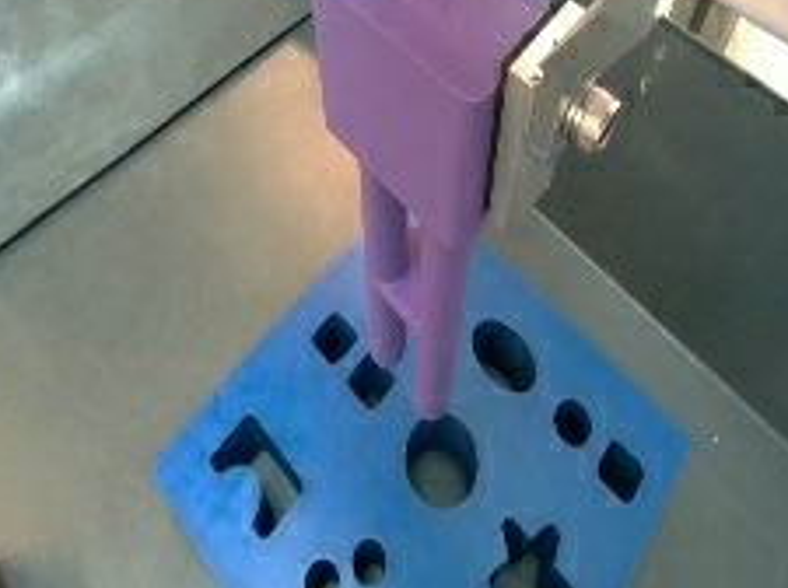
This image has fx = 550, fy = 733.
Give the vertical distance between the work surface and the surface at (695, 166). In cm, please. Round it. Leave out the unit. 11
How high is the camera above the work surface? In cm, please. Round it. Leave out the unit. 37
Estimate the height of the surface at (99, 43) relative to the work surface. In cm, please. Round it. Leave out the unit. 5
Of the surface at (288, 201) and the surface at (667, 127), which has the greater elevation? surface at (667, 127)
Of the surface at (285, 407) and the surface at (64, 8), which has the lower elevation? surface at (285, 407)
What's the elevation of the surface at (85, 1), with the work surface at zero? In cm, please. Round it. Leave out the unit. 7
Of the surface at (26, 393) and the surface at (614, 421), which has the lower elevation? surface at (26, 393)
